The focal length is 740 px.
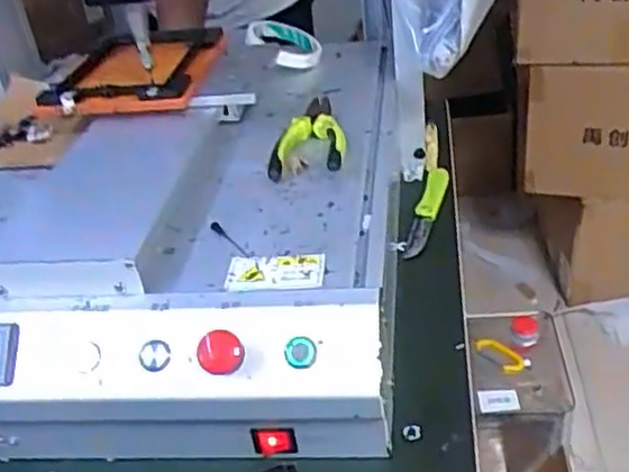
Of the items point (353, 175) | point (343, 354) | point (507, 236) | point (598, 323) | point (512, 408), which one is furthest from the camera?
point (507, 236)

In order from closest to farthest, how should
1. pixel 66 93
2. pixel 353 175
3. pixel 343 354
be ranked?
pixel 343 354 → pixel 353 175 → pixel 66 93

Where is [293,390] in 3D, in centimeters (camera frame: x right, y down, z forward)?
(-1.4, 10.1, 48.5)

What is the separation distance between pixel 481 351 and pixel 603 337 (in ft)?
2.008

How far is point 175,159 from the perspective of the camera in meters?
0.712

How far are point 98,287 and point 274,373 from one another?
142mm

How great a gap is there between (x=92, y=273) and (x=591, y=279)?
1528 millimetres

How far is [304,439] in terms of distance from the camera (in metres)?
0.525

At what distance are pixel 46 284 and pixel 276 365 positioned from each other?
0.586 feet

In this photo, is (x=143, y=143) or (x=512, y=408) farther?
(x=512, y=408)

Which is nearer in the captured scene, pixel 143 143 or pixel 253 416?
pixel 253 416

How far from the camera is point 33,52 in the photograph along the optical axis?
3.156ft

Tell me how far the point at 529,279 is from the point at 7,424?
61.16 inches

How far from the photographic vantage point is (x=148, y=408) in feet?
1.667

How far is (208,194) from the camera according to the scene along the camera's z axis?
648 millimetres

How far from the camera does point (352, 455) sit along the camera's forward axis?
20.95 inches

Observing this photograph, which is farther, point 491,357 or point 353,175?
point 491,357

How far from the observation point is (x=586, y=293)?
182.1 cm

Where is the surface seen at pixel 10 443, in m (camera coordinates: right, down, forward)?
(-0.224, 0.153, 0.558)

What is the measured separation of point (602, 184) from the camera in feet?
5.360

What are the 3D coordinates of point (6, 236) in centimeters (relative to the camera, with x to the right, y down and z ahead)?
(-25.4, 0.0, 62.4)

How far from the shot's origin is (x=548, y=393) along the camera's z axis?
1135 mm

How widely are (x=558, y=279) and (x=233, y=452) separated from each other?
1465mm
